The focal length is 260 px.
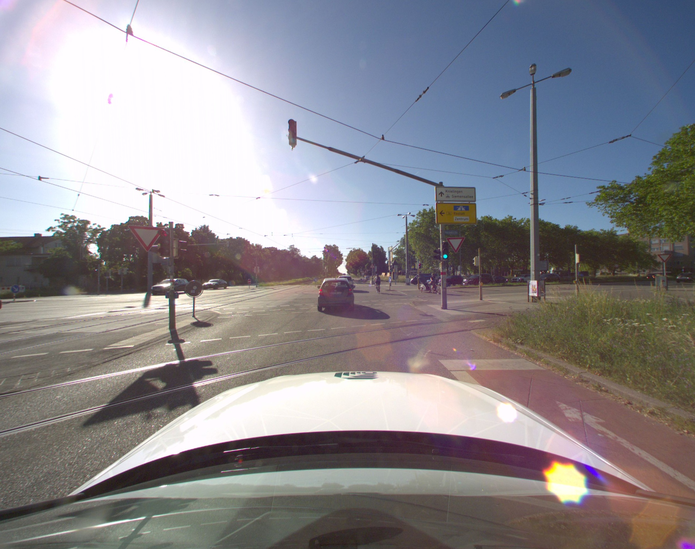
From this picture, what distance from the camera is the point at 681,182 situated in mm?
20646

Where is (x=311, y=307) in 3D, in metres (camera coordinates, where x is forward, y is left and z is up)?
(13.48, 2.10, -1.79)

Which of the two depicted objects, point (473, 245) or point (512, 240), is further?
point (512, 240)

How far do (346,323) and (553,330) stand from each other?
5.67 m

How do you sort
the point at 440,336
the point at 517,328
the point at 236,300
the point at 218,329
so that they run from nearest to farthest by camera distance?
the point at 517,328
the point at 440,336
the point at 218,329
the point at 236,300

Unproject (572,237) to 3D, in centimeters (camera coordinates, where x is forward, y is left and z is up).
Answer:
(7227, -6122, 961)

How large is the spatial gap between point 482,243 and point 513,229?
36.4 feet

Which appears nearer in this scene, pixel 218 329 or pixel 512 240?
pixel 218 329

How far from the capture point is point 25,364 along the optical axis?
4899mm

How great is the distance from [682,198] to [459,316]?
2488cm

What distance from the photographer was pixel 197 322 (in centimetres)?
950

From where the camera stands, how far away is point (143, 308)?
15.1 meters

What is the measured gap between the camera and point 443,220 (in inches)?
480

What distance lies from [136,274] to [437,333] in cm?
6067

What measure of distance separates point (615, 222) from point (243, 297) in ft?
133

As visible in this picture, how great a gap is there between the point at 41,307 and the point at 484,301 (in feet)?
88.7

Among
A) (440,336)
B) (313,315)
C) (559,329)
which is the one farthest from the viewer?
(313,315)

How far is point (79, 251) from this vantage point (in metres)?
46.0

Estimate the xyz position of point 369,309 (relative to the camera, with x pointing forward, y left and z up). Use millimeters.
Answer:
(12616, -827, -1758)

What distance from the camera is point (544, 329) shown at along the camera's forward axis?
5.61 m

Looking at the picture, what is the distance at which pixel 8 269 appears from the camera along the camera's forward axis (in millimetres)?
47555

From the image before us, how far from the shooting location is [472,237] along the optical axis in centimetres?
5908
